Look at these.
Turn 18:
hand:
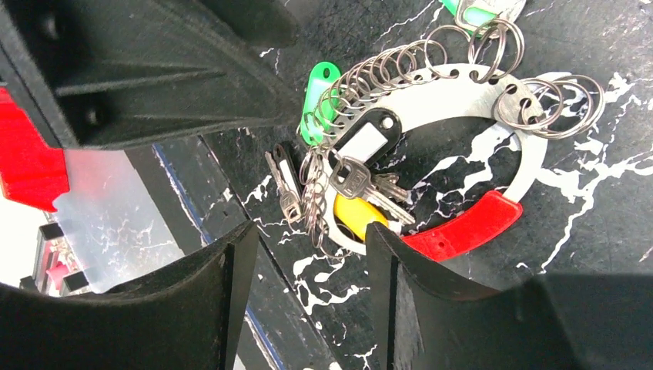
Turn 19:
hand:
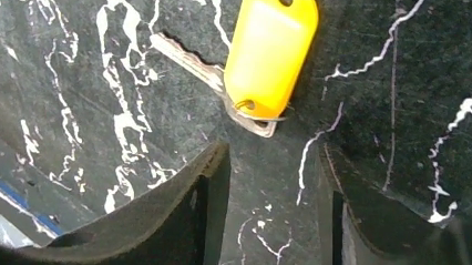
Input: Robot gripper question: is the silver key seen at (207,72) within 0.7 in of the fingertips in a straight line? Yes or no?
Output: no
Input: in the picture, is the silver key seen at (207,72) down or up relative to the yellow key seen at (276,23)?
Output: down
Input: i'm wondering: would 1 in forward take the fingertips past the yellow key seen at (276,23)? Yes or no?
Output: yes
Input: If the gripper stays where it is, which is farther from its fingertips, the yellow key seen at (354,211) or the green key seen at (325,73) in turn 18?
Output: the green key
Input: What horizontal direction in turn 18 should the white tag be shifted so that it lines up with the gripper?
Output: left
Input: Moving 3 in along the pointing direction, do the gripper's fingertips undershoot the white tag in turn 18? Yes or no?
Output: no
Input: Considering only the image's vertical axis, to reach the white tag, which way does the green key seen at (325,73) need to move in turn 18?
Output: down
